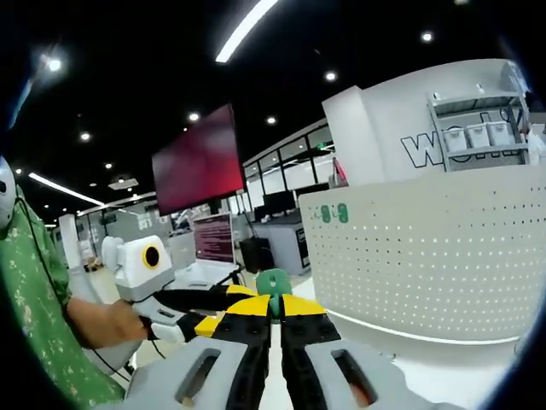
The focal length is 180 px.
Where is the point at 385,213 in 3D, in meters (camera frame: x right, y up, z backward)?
(0.211, -0.003, -0.304)

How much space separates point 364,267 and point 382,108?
9.031ft

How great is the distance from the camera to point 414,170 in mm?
1943

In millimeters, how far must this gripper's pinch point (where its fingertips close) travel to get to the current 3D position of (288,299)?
26

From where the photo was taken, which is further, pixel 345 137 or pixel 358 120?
pixel 345 137

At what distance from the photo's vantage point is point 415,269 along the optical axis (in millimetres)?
264

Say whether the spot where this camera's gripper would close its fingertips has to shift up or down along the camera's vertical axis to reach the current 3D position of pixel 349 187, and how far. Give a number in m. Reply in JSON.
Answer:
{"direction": "up", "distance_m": 0.106}

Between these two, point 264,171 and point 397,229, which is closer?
point 397,229

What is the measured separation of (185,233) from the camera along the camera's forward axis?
12.787 ft

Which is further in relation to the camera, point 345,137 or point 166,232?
point 166,232

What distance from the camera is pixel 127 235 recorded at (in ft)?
12.26

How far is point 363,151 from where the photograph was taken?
2.28m

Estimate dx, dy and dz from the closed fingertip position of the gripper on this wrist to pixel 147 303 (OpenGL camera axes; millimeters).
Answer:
(-149, -43, -9)

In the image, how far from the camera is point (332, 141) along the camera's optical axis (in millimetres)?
3396

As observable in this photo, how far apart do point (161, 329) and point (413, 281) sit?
0.42m

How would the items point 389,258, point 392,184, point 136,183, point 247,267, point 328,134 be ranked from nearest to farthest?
point 392,184
point 389,258
point 247,267
point 328,134
point 136,183

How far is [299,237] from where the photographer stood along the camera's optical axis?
2290mm

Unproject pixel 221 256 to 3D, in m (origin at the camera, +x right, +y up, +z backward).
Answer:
(-0.255, -0.211, -0.795)

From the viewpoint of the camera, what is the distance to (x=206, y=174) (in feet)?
2.18

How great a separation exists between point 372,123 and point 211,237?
2587mm

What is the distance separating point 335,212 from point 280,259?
2.26 m

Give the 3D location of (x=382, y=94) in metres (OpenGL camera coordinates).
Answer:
(1.618, 1.779, -1.953)

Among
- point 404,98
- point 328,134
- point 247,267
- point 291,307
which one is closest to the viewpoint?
point 291,307

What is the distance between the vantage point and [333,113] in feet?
8.14

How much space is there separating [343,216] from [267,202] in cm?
265.0

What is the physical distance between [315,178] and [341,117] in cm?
175.5

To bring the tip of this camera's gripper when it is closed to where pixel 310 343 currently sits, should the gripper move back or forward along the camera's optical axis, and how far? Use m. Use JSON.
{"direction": "back", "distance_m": 0.072}
